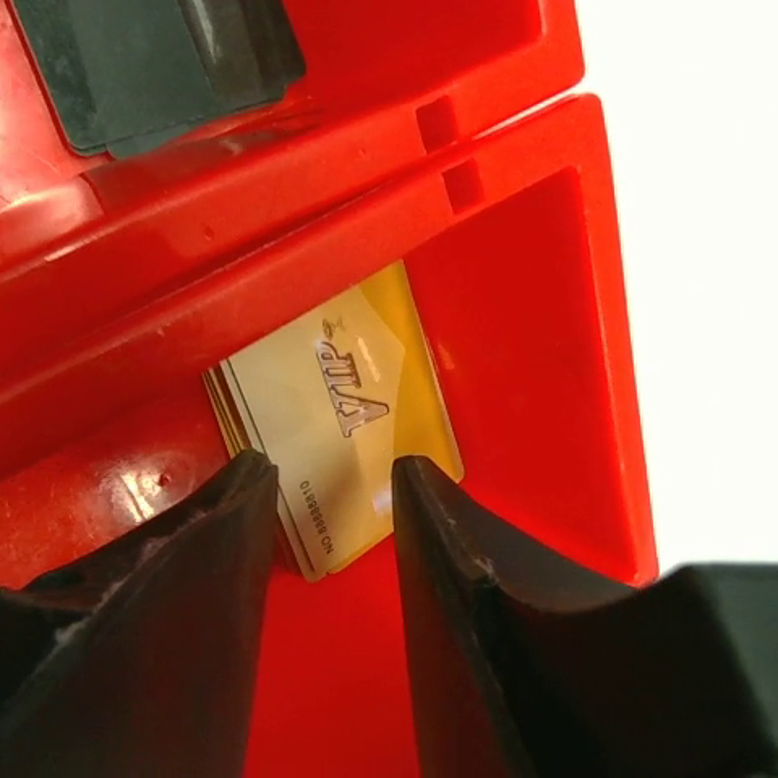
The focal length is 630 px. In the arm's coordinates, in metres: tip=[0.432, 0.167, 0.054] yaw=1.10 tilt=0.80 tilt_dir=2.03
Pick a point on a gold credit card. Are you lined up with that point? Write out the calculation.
Gold credit card: pixel (336, 396)
Where the gripper would land if it went straight down: (304, 454)
Error right in the picture ~ 0.009 m
Error up in the picture ~ 0.015 m
Picture right, in the arm's axes = (cos(yaw), sin(yaw)) = (cos(1.10), sin(1.10)) = (0.454, 0.891)
Picture up, in the arm's axes = (-sin(yaw), cos(yaw)) = (-0.891, 0.454)
Move = error right * picture right + error up * picture up = 0.009 * (0.454, 0.891) + 0.015 * (-0.891, 0.454) = (-0.009, 0.015) m
Target = tip + move = (0.432, 0.167) + (-0.009, 0.015) = (0.423, 0.182) m
Length of the move = sqrt((-0.009)**2 + 0.015**2) = 0.017 m
Lined up (within 0.02 m)? 0.017 < 0.02, so yes
